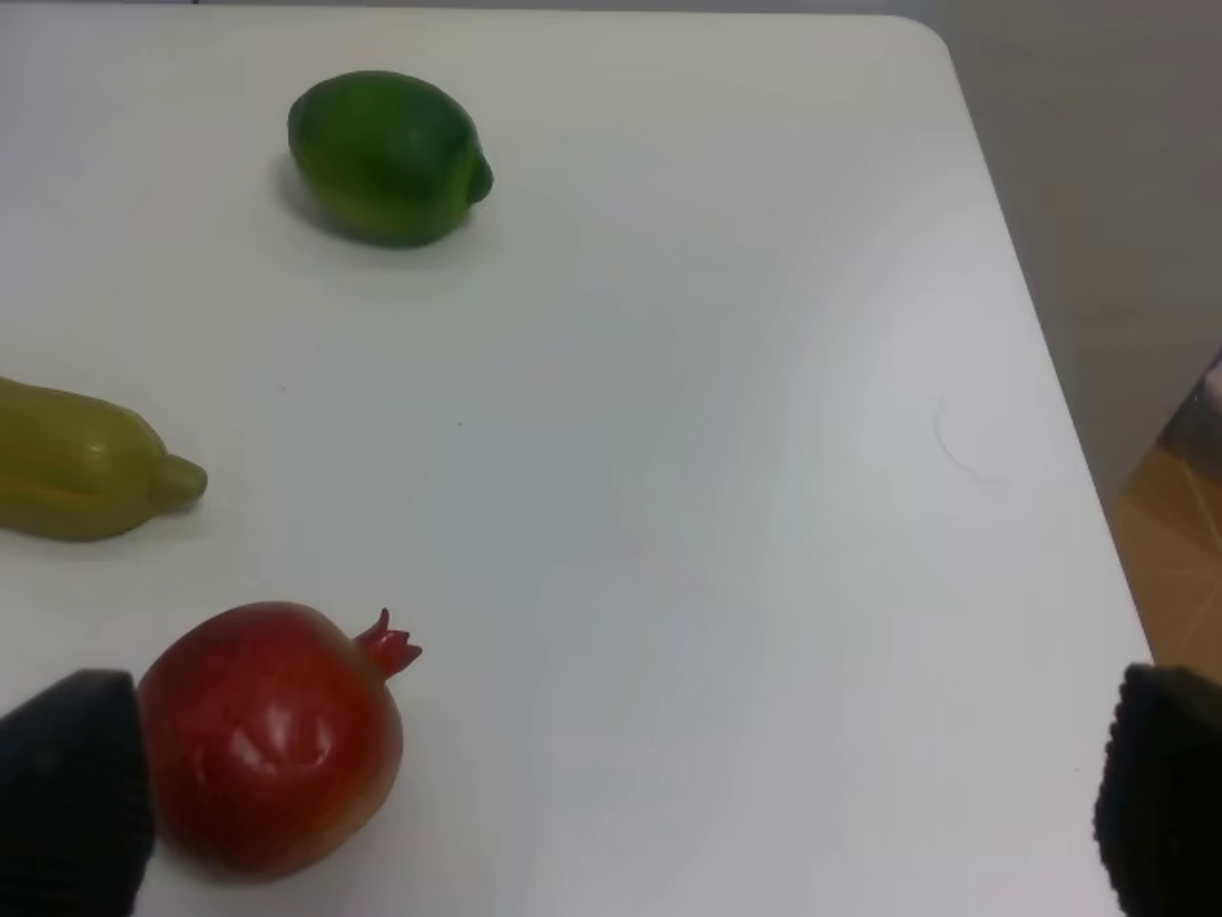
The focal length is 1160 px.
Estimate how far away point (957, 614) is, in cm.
43.2
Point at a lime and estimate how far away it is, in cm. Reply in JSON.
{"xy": [388, 159], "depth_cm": 48.7}
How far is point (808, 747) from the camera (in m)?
0.397
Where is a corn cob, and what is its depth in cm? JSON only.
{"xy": [79, 459], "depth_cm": 41.1}
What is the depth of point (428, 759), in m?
0.392
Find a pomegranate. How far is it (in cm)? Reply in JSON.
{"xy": [268, 736], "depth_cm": 30.7}
